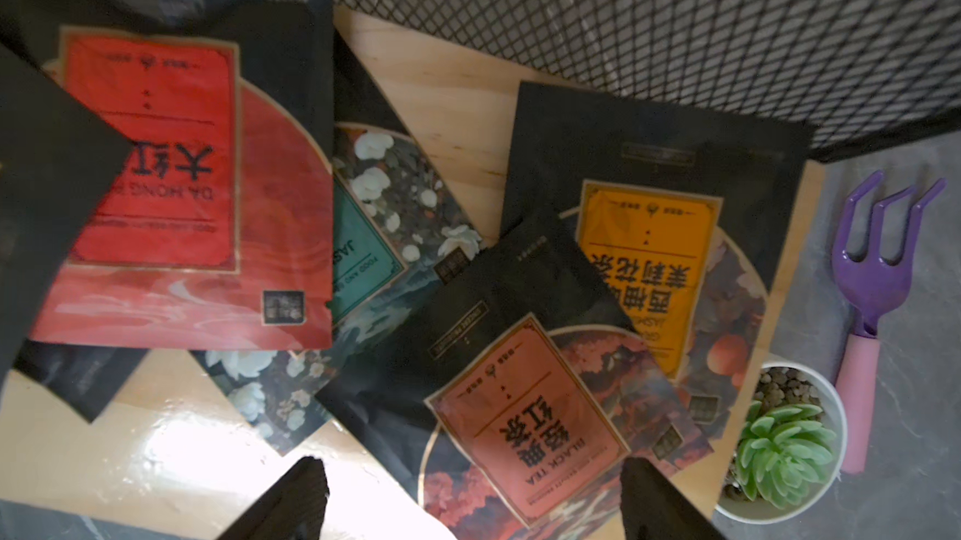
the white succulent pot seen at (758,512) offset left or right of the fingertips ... right: 17.1 centimetres
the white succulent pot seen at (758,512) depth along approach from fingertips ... 7.4 centimetres
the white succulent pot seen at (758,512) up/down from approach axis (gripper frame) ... down: 13.3 centimetres
